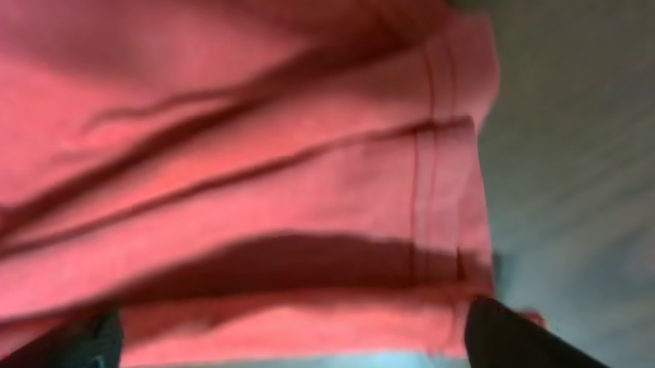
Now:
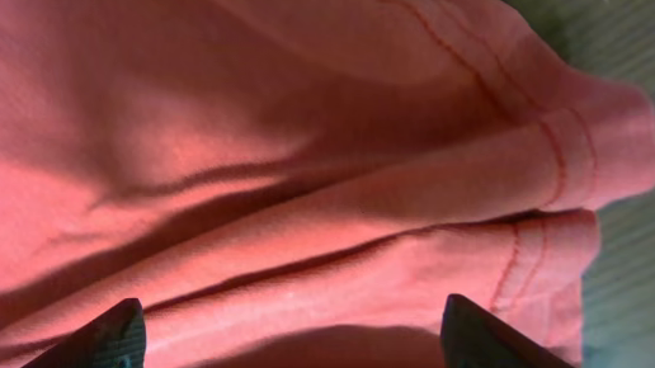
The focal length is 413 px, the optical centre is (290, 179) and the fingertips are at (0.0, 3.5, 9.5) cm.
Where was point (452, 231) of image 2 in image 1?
[368, 140]
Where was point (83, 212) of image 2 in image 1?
[79, 131]
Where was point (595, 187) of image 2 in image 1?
[456, 99]
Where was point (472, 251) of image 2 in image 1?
[383, 155]
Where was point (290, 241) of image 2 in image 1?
[244, 149]
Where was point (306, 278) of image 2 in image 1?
[259, 182]
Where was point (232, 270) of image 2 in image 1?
[198, 174]
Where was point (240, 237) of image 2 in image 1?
[205, 145]
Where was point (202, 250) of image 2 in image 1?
[175, 156]
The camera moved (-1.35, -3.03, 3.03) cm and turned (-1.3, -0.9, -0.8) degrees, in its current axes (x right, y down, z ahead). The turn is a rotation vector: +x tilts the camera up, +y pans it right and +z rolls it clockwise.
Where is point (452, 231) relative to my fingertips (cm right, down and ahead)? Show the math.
Same point in image 1: (368, 140)
Lens distortion: small
Without the rotation = (368, 140) rotated by (1.3, 0.9, 0.8) degrees = (376, 132)
Shift in y = 132 - 231 = -99 px
Pixels from centre = 132 - 179 = -47 px
Depth = (focal length * move down - pixels from centre * move ahead) / shift = (413 * (-3.03) - (-47) * 3.03) / (-99) = (-1251.39 - (-142.41)) / (-99) = -1108.98 / (-99) = 11.2 cm
Right of the camera = (x - centre x) * depth / focal length = (452 - 290) * 11.2 / 413 = 4.4 cm
Down from the camera = (y - centre y) * depth / focal length = (231 - 179) * 11.2 / 413 = 1.4 cm
From the fingertips = (right, down, depth) - fingertips = (4.4, 1.4, 11.2) - (0.0, 3.5, 9.5) = (4.4, -2.1, 1.7) cm
Is that point where the fingertips would close? no
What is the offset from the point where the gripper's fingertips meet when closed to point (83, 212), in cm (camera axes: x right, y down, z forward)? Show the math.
Same point in image 1: (79, 131)
Lens distortion: small
Without the rotation = (79, 131) rotated by (1.3, 0.9, 0.8) degrees = (87, 119)
Shift in y = 119 - 212 = -93 px
Pixels from centre = 119 - 179 = -60 px
Depth = (focal length * move down - pixels from centre * move ahead) / shift = (413 * (-3.03) - (-60) * 3.03) / (-93) = (-1251.39 - (-181.8)) / (-93) = -1069.59 / (-93) = 11.5 cm
Right of the camera = (x - centre x) * depth / focal length = (83 - 290) * 11.5 / 413 = -5.8 cm
Down from the camera = (y - centre y) * depth / focal length = (212 - 179) * 11.5 / 413 = 0.9 cm
From the fingertips = (right, down, depth) - fingertips = (-5.8, 0.9, 11.5) - (0.0, 3.5, 9.5) = (-5.8, -2.6, 2.0) cm
Is that point where the fingertips would close? no
